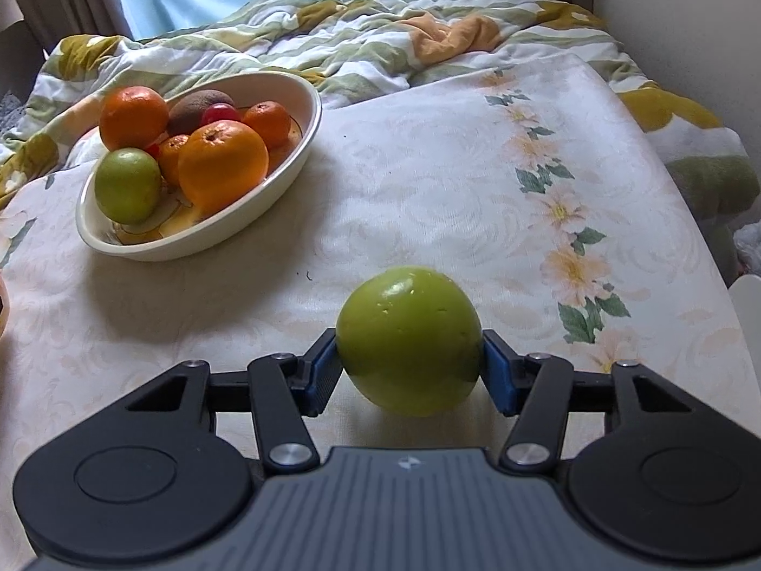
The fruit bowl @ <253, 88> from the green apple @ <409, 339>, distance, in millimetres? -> 276 mm
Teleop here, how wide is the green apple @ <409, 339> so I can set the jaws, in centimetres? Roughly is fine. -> 4 cm
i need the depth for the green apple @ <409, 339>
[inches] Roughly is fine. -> 4 in
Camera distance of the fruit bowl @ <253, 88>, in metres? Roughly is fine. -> 0.30 m
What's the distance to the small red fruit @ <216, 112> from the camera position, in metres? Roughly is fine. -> 0.24 m
